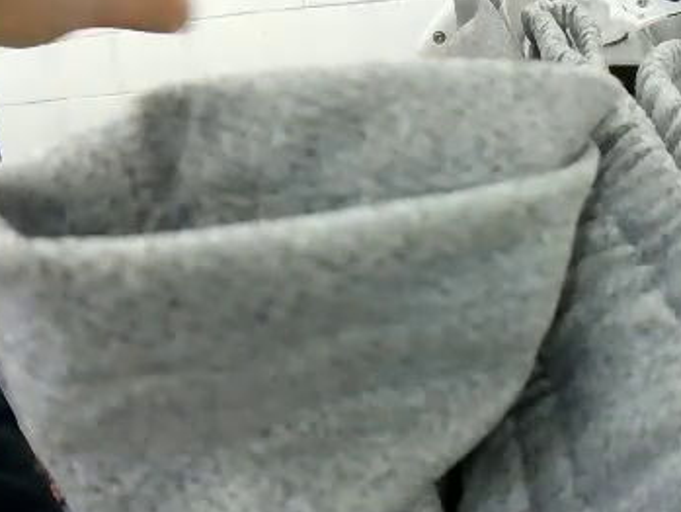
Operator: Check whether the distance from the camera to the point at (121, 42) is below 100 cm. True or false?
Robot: False.
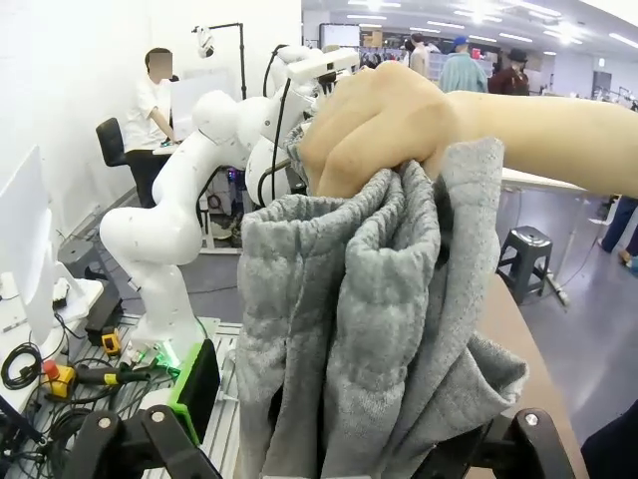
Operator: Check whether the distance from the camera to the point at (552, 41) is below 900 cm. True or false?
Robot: True.
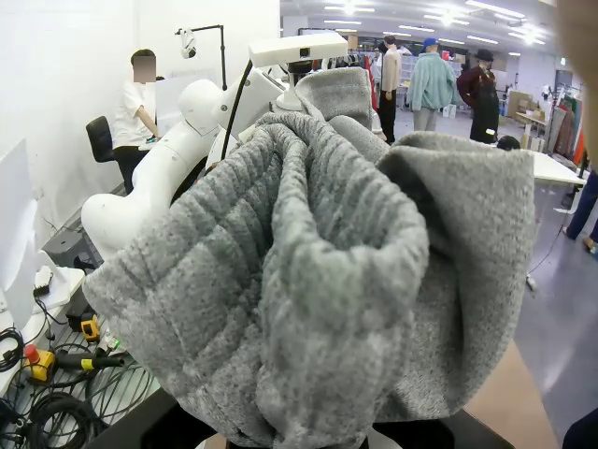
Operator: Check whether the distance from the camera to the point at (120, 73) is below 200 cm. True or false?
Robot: False.
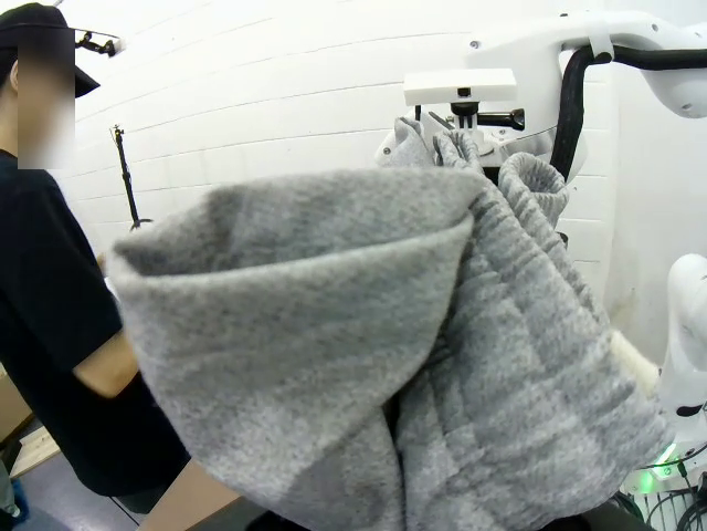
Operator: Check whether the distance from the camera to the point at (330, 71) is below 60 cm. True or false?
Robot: False.
